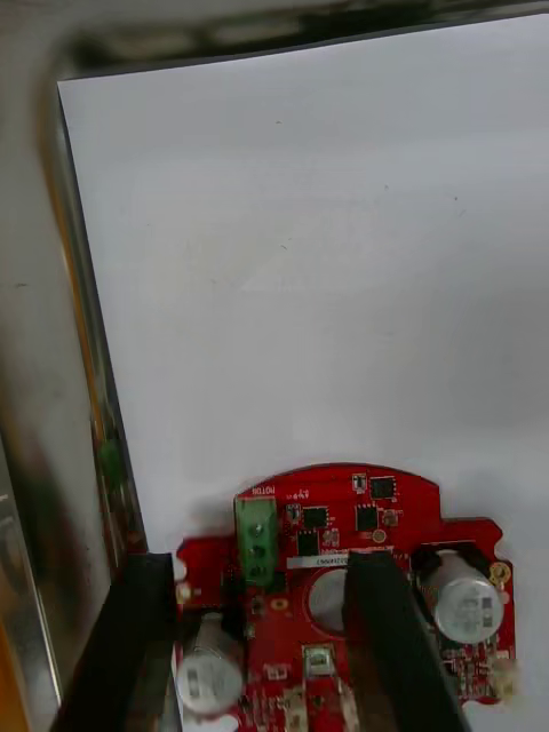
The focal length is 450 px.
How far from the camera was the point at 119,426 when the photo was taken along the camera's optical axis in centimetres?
12.0

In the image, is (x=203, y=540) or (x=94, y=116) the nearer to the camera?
(x=94, y=116)

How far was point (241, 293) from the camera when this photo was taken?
111 mm

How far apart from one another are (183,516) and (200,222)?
7.9 cm

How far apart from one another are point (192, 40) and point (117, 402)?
0.286 feet

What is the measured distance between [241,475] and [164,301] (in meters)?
0.050

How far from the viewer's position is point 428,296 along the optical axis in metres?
0.109

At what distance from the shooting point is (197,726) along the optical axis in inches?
5.34

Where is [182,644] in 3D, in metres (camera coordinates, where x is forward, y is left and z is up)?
(0.116, 0.021, -0.076)

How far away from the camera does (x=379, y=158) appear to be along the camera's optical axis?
103 millimetres

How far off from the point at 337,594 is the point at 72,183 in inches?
4.92

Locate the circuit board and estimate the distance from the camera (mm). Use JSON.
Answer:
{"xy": [344, 503], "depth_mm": 118}

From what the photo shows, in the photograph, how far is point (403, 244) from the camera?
0.106 m

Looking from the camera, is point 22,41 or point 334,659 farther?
point 334,659

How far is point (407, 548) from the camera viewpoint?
0.386 feet

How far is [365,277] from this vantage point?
108 mm

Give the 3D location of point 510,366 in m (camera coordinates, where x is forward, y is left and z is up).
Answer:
(0.111, -0.061, -0.003)
